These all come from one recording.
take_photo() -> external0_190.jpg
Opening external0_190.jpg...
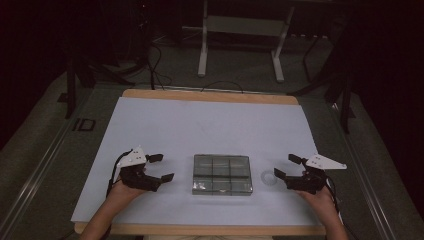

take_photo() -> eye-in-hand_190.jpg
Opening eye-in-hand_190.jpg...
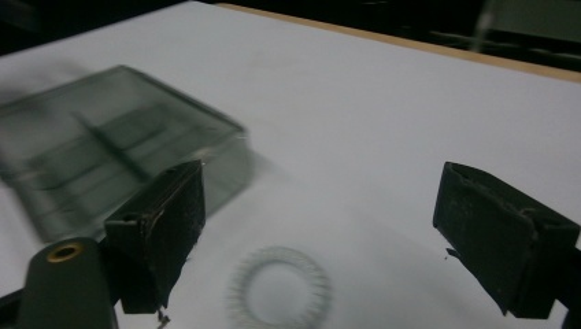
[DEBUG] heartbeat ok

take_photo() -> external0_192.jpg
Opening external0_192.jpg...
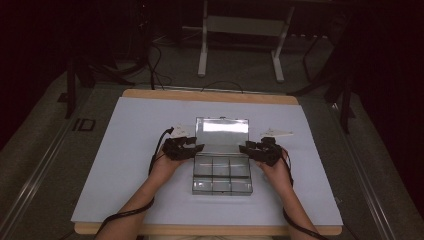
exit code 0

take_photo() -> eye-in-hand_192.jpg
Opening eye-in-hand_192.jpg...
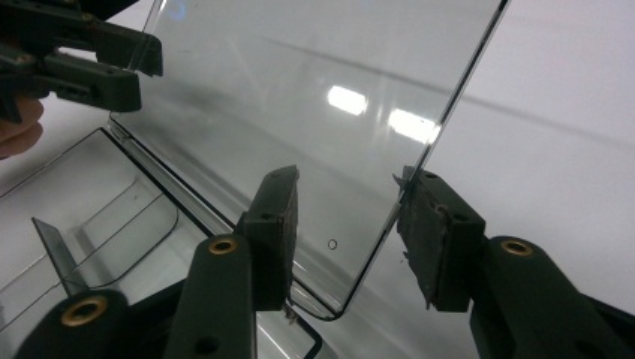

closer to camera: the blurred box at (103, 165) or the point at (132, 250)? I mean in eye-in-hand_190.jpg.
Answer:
The point at (132, 250)
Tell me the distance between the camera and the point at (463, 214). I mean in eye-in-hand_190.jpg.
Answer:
0.082 meters
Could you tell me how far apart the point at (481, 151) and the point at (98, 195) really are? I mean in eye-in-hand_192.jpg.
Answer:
0.246 meters
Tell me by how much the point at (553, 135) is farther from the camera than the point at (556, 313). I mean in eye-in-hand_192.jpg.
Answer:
0.117 meters
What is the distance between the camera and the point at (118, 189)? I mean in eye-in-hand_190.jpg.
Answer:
0.230 meters
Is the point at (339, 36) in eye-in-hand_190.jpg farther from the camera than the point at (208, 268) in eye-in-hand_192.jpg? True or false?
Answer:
True
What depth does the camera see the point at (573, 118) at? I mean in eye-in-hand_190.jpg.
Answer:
0.262 meters
